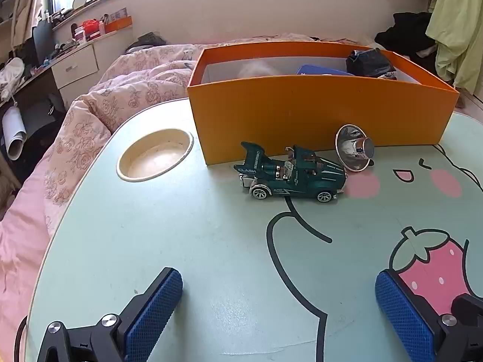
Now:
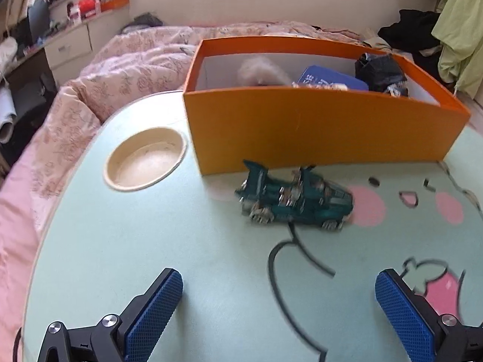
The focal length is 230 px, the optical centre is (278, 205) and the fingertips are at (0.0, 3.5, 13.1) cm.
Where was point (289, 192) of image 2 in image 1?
[284, 169]
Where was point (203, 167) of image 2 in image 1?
[208, 155]
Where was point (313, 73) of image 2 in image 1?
[307, 71]
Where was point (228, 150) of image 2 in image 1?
[229, 138]
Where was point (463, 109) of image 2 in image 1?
[450, 89]
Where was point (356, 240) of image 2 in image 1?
[352, 210]
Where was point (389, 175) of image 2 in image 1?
[384, 156]
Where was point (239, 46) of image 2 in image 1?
[237, 53]
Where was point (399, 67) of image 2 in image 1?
[387, 59]
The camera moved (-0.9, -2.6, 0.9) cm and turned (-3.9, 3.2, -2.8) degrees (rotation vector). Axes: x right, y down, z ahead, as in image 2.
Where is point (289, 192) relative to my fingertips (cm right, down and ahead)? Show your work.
In image 1: (284, 169)
Lens distortion: small
Corrected for the turn = (284, 169) rotated by (3.9, -3.2, 2.8) degrees = (273, 153)
Disparity in y = 153 − 192 = -39 px
Pixels from centre = 153 − 205 = -52 px
Depth = (focal length × move down − pixels from centre × move ahead) ÷ disparity = (230 × (-2.6) − (-52) × 0.9) ÷ (-39) = (-598 − (-46.8)) ÷ (-39) = -551.2 ÷ (-39) = 14.1 cm
Right of the camera = (x − centre x) × depth ÷ focal length = (289 − 278) × 14.1 ÷ 230 = 0.7 cm
Down from the camera = (y − centre y) × depth ÷ focal length = (192 − 205) × 14.1 ÷ 230 = -0.8 cm
From the fingertips = (right, down, depth) − fingertips = (0.7, -0.8, 14.1) − (0.0, 3.5, 13.1) = (0.7, -4.3, 1.0) cm
Would the fingertips close on that exact spot? no
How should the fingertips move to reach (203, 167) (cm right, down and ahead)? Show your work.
In image 1: (208, 155)
Lens distortion: small
Corrected for the turn = (208, 155) rotated by (3.9, -3.2, 2.8) degrees = (195, 133)
Disparity in y = 133 − 167 = -34 px
Pixels from centre = 133 − 205 = -72 px
Depth = (focal length × move down − pixels from centre × move ahead) ÷ disparity = (230 × (-2.6) − (-72) × 0.9) ÷ (-34) = (-598 − (-64.8)) ÷ (-34) = -533.2 ÷ (-34) = 15.7 cm
Right of the camera ≈ -5.3 cm
Down from the camera ≈ -2.7 cm
From the fingertips = (right, down, depth) − fingertips = (-5.3, -2.7, 15.7) − (0.0, 3.5, 13.1) = (-5.3, -6.2, 2.6) cm
Would the fingertips close on that exact spot? no
